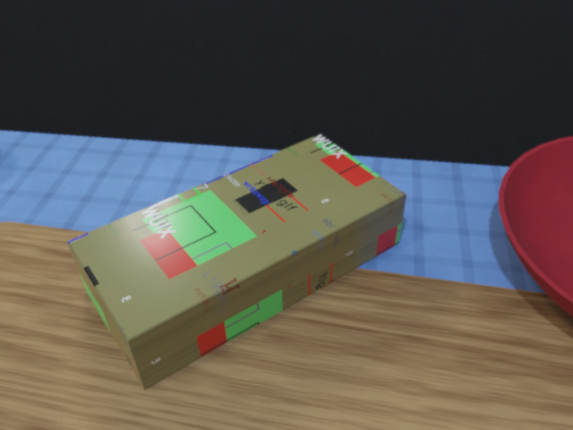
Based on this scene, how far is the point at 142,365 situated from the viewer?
0.28 m

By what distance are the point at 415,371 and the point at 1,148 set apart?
37.6 centimetres

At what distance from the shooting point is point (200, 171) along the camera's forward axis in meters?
0.43

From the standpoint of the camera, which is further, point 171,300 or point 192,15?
point 192,15

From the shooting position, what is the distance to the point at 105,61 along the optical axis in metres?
0.63

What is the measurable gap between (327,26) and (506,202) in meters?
0.31

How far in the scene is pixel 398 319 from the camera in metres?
0.32

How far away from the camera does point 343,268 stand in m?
0.34

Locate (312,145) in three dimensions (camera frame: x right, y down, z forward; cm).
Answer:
(1.7, -4.7, 38.2)

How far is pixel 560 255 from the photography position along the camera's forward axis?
0.35m

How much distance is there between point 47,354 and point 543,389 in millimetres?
266

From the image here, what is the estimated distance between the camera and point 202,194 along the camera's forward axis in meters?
0.34

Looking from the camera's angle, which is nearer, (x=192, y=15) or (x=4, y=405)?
(x=4, y=405)

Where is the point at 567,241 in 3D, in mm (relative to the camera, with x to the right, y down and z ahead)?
(181, 17, 361)

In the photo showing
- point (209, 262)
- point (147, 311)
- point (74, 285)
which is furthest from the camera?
point (74, 285)

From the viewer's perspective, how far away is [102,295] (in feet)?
0.93

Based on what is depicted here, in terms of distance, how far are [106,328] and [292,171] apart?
14.7 cm

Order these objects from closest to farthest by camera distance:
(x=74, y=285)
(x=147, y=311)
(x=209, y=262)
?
(x=147, y=311), (x=209, y=262), (x=74, y=285)

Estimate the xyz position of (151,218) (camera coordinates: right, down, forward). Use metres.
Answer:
(-0.079, 0.002, 0.329)

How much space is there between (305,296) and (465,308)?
94 millimetres

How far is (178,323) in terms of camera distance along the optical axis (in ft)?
0.91

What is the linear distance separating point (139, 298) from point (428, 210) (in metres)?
0.21
